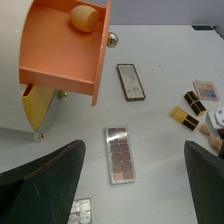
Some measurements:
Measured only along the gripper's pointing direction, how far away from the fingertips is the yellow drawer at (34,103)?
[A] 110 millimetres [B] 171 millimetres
[A]

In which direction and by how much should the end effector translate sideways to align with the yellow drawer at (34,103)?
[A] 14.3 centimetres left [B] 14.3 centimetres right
[A]

